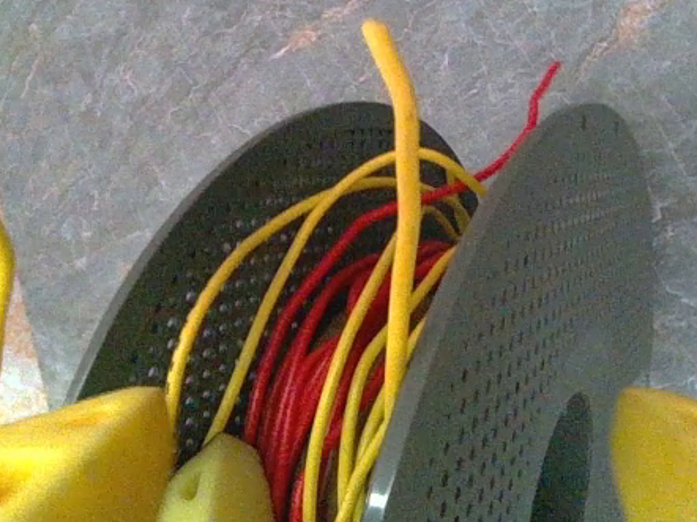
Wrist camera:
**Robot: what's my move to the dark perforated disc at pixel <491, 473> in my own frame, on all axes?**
16 mm to the right, 16 mm down, 3 mm forward

